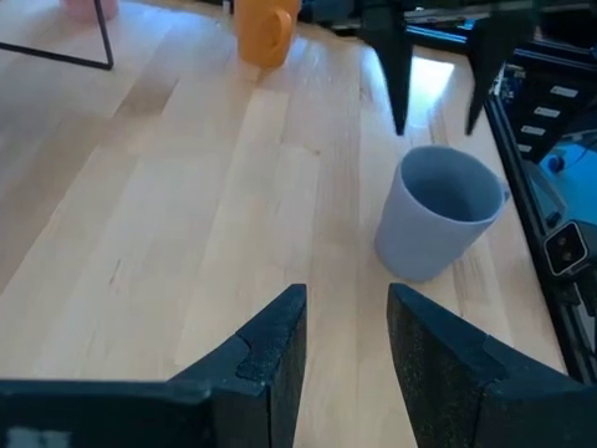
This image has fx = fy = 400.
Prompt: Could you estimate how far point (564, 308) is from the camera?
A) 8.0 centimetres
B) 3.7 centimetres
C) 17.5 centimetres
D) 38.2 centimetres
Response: D)

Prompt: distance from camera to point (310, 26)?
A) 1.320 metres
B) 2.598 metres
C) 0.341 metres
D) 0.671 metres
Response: D)

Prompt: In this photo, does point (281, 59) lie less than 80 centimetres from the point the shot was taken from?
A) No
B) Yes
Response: B)

